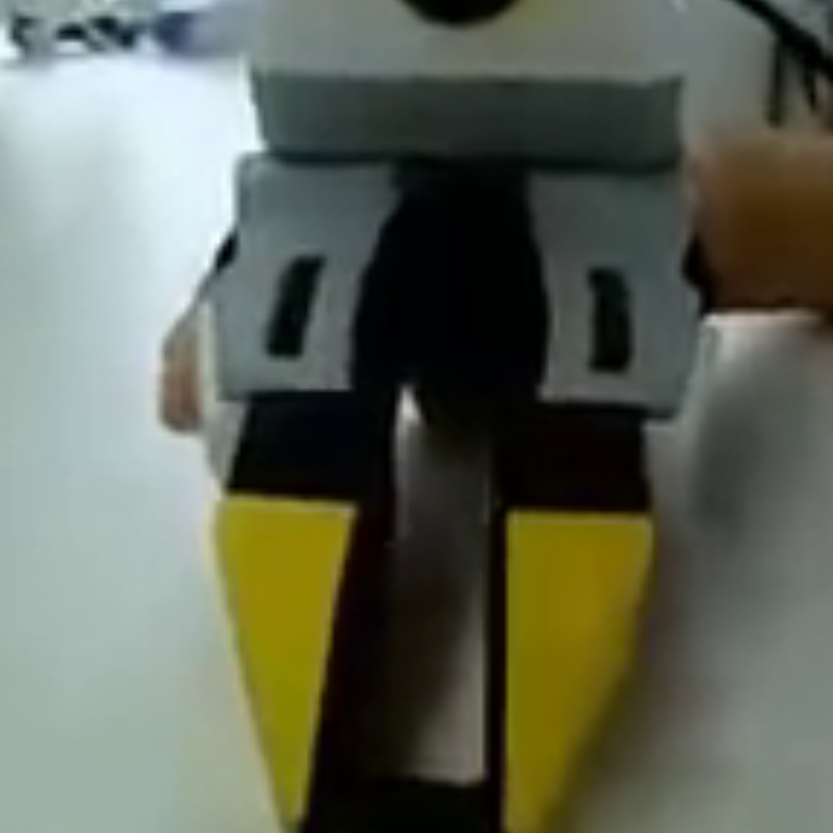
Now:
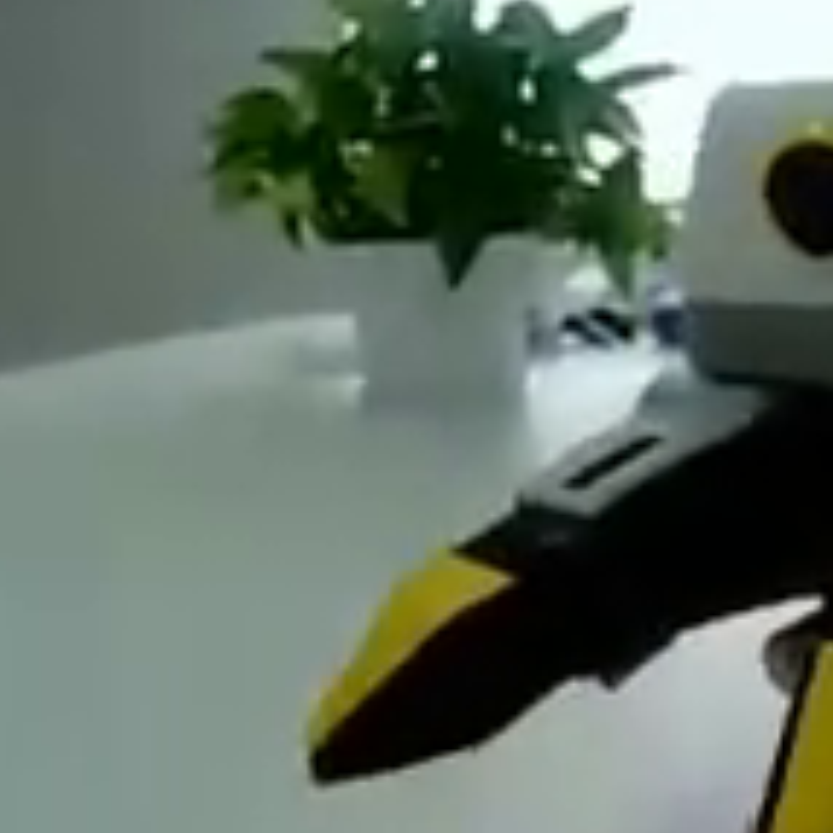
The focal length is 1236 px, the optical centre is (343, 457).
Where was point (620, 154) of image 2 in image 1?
out of view
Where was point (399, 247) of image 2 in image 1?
out of view
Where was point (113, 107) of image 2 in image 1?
out of view
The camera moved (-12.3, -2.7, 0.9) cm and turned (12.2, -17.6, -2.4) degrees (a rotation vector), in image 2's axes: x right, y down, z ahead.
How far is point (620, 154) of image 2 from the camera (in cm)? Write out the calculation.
In image 1: out of view, so can't triangulate
Estimated depth ≈ 97.0 cm
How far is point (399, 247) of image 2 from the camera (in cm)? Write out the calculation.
In image 1: out of view, so can't triangulate
Estimated depth ≈ 93.7 cm
